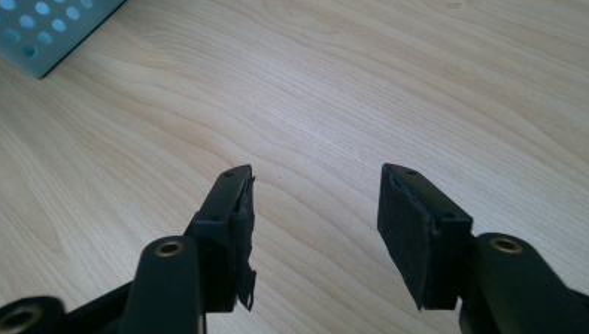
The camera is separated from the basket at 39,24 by 0.24 m.
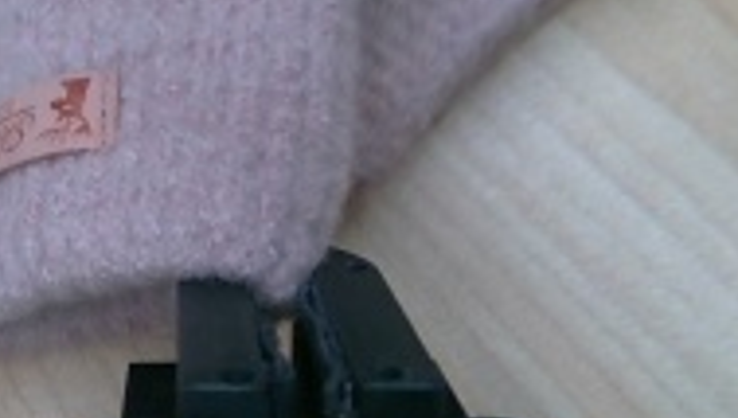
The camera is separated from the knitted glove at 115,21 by 0.09 m.
